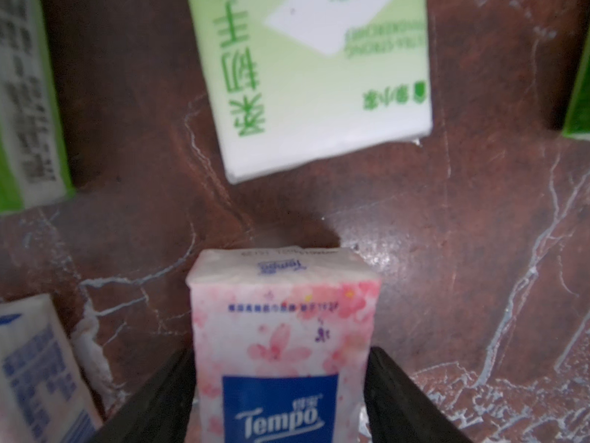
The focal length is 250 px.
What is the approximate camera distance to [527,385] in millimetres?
130

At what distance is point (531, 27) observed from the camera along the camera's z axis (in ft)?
0.289

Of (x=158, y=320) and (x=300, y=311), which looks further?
(x=158, y=320)

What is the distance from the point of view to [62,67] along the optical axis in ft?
0.218

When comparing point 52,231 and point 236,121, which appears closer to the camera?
point 236,121

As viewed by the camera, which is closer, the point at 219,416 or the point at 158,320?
the point at 219,416

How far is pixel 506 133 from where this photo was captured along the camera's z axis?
3.77 inches

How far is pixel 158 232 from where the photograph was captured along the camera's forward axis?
82 mm

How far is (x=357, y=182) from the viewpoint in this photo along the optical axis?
90 mm

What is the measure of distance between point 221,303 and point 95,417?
79 millimetres

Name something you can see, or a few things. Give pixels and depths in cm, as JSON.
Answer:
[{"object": "pink packet", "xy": [284, 326], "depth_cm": 6.5}]

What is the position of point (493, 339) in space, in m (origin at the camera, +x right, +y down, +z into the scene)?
(0.089, 0.050, 0.119)

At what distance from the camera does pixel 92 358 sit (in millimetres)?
89

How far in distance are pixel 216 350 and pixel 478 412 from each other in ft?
0.460

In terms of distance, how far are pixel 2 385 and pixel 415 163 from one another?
0.138 m

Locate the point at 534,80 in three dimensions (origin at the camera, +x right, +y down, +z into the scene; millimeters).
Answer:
(83, -46, 93)

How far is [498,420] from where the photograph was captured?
5.25 inches

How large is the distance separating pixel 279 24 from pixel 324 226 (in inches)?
2.34
